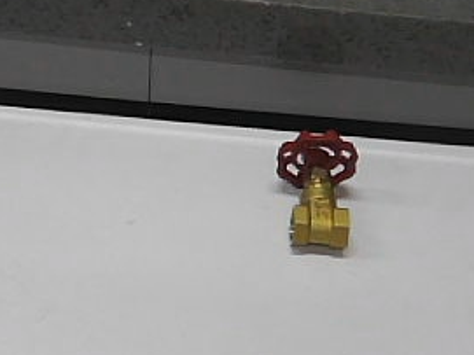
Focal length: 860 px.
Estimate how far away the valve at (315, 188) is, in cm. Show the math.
Physical span ≈ 7.1 cm
Opposite edges: (313, 243), (318, 133)
Span in the image = √((318 - 313)² + (243 - 133)²) = 110 px
Distance from the camera = focal length × physical span / span in the image = 860 × 7.1 / 110 = 55.5 cm
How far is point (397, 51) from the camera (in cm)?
57.2
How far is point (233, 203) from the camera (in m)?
0.549
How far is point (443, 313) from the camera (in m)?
0.493
